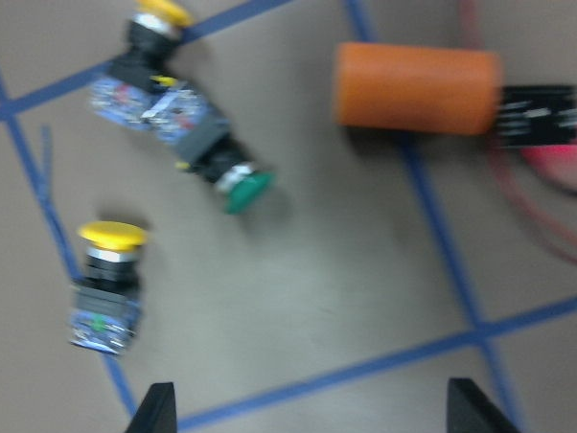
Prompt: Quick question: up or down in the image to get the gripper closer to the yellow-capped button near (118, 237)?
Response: up

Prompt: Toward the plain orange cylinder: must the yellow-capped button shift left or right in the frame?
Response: right

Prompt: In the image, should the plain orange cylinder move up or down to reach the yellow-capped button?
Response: down

